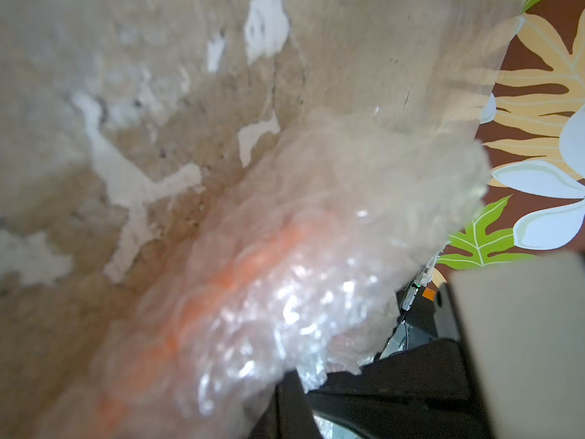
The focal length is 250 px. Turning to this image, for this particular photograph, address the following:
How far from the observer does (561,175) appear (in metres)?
0.491

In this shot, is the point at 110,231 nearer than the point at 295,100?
Yes

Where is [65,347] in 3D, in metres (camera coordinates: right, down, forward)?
(-0.044, 0.023, 0.044)

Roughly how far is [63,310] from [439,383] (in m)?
0.122

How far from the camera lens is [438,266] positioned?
690mm

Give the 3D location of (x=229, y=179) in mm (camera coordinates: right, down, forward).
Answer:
(-16, -10, 62)

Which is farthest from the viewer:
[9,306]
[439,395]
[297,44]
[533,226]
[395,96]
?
[533,226]

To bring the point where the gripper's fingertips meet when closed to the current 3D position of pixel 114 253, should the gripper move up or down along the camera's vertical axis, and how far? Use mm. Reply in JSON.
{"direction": "up", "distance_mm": 43}

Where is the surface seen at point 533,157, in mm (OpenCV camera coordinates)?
(456, -111, 504)

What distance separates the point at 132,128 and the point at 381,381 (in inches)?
4.92

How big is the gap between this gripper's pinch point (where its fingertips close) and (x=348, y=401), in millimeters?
45

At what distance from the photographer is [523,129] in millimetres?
498

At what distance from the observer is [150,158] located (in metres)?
0.045

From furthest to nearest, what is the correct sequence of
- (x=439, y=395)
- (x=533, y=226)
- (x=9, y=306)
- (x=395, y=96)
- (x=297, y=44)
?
1. (x=533, y=226)
2. (x=395, y=96)
3. (x=439, y=395)
4. (x=297, y=44)
5. (x=9, y=306)

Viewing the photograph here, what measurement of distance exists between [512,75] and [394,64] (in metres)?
0.543

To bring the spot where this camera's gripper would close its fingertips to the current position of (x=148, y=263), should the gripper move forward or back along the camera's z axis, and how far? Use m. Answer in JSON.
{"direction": "back", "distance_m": 0.043}

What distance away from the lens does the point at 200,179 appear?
55 millimetres

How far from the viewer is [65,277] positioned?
1.60 inches

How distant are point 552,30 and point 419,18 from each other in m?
0.529

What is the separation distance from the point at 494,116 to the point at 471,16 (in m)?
0.427

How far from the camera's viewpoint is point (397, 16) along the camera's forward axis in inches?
3.89

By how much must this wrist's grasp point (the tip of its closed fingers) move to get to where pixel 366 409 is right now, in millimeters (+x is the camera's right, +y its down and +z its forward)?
(39, 26, 12)

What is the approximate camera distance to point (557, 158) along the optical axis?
0.487 metres

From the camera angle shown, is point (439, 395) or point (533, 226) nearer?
point (439, 395)

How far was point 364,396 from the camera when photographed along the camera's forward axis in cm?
11.1

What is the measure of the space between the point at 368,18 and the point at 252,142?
0.199 ft

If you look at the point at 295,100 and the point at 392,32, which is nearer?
the point at 295,100
